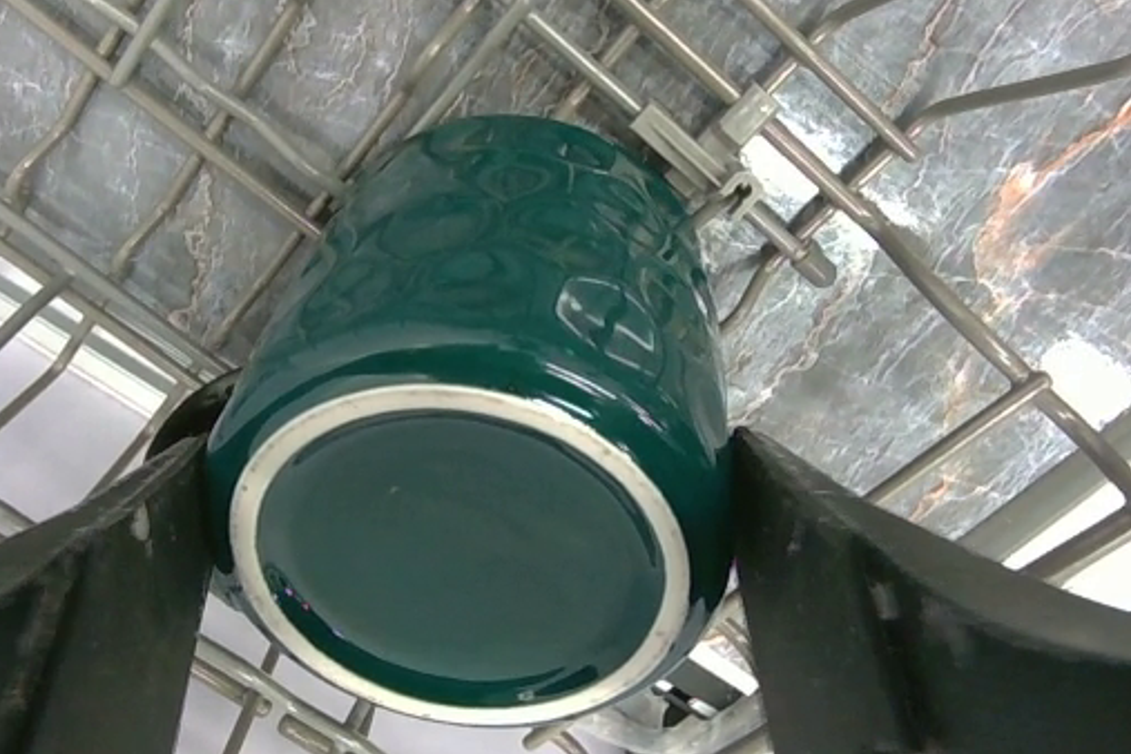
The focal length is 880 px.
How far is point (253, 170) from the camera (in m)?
0.205
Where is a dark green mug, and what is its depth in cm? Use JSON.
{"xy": [467, 467], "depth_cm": 11.3}
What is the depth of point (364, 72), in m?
0.192
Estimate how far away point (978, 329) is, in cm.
20.3
